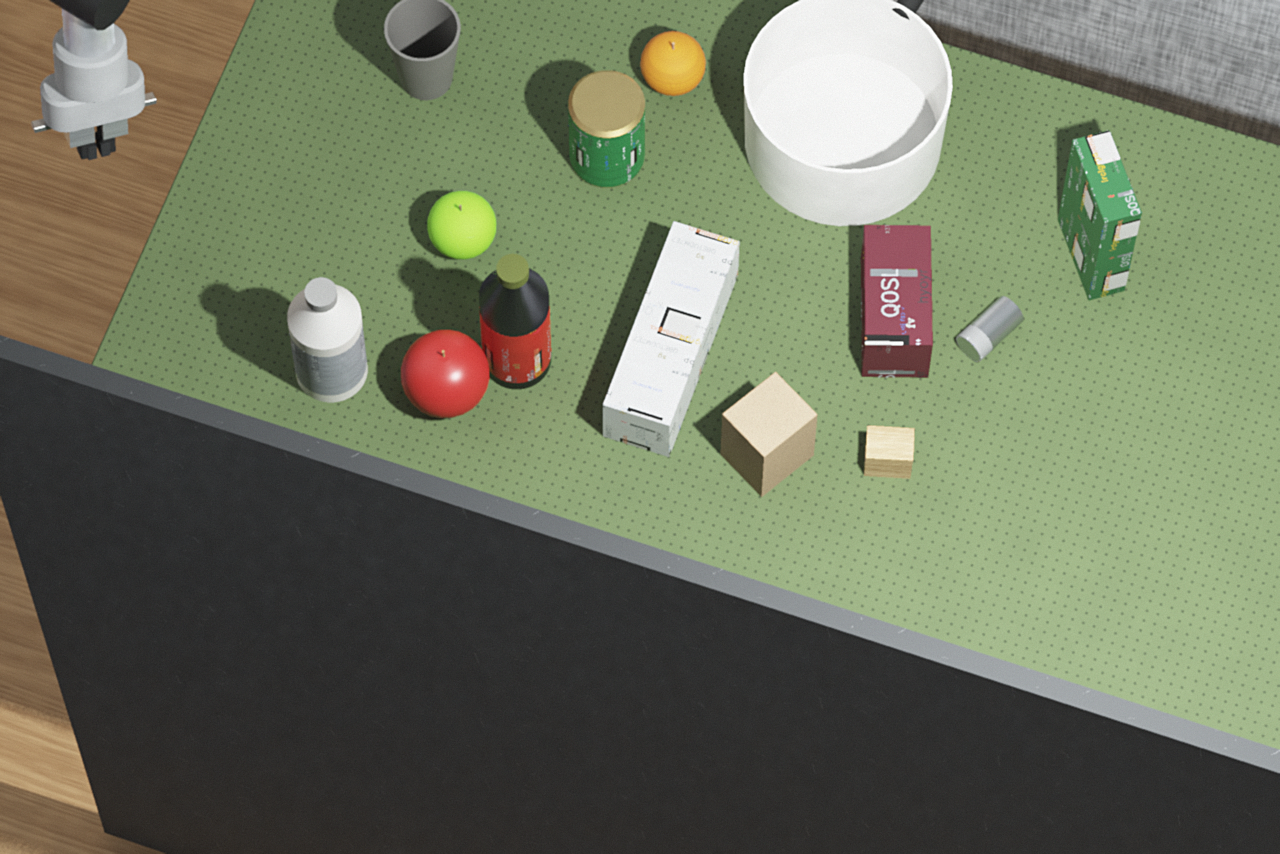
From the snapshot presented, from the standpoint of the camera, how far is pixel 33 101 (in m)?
5.44

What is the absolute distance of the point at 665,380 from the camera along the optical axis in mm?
4246

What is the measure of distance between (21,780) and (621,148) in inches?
47.08

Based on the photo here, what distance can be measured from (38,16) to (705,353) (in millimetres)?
1479

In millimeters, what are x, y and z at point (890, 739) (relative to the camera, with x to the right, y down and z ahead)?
(221, 276, 3979)

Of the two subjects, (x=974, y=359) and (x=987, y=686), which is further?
(x=974, y=359)

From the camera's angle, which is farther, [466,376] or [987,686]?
[466,376]

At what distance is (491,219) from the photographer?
4.35m

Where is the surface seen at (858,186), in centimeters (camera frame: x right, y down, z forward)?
(21.0, -23.1, 432.0)

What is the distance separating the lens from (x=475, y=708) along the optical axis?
4.27m

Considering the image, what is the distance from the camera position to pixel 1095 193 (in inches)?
166.43

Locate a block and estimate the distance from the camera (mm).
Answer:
[889, 452], 4249 mm

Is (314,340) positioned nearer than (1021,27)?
Yes

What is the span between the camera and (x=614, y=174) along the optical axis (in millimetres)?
4388

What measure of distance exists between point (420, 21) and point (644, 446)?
1.611ft

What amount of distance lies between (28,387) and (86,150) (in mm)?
342

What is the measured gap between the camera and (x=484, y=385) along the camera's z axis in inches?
168.20

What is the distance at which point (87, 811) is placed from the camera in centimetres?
505.4
